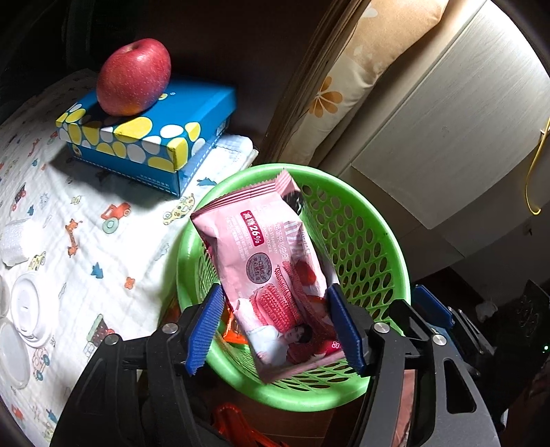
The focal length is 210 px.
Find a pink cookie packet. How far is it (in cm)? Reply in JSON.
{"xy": [253, 231], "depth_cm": 12.0}
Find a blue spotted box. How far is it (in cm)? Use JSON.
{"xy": [159, 148], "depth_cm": 16.0}
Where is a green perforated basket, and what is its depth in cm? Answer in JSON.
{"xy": [361, 244], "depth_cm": 29.9}
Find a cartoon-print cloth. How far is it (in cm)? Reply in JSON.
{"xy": [106, 253], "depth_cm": 17.5}
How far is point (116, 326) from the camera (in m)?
0.148
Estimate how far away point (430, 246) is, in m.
0.666
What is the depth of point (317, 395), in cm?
14.3
